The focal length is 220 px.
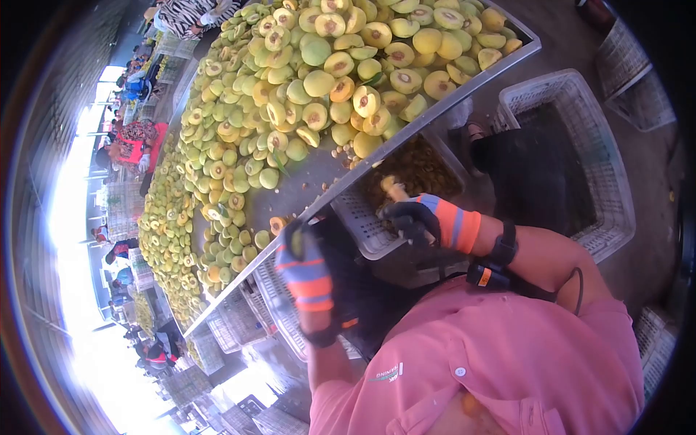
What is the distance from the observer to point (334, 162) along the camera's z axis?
0.504 m

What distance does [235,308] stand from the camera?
1.183m

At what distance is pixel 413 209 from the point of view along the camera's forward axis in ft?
1.057

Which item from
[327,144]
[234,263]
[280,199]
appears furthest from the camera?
[234,263]

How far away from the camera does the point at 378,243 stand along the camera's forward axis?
2.351 ft

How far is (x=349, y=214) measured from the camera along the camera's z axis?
68.8 cm

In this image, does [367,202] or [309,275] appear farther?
[367,202]

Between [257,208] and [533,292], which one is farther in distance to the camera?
[257,208]

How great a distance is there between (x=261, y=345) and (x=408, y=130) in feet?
5.582

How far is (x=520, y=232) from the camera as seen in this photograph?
0.838 feet

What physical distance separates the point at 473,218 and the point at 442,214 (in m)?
0.048

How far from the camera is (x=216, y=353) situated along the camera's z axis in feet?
6.229

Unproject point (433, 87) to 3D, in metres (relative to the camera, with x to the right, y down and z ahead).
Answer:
(0.157, -0.247, 0.345)

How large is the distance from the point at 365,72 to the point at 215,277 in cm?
80.3

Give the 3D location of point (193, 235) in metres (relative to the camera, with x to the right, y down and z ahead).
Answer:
(-0.784, 0.081, 0.938)

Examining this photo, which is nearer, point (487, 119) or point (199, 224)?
point (487, 119)

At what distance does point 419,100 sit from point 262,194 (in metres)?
0.494

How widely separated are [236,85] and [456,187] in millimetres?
770

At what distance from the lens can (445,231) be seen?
11.95 inches

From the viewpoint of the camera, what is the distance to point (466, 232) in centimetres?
28.8

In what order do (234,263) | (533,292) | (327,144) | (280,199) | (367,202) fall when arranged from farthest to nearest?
1. (367,202)
2. (234,263)
3. (280,199)
4. (327,144)
5. (533,292)

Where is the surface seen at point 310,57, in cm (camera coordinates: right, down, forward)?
(-7.2, -30.0, 33.5)

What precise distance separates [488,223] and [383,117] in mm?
258
